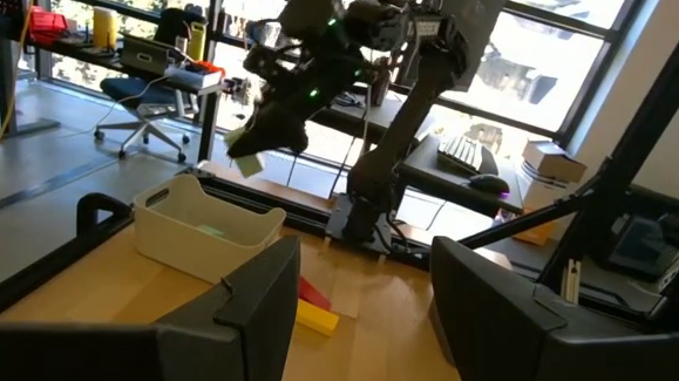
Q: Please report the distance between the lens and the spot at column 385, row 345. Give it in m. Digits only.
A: 0.525
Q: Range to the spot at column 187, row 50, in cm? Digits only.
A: 223.5
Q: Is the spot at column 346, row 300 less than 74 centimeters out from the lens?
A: yep
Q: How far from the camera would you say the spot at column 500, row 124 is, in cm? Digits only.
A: 346.2
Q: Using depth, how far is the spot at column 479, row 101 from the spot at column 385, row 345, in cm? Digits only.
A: 328.7
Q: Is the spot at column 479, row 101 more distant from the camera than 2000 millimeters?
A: yep
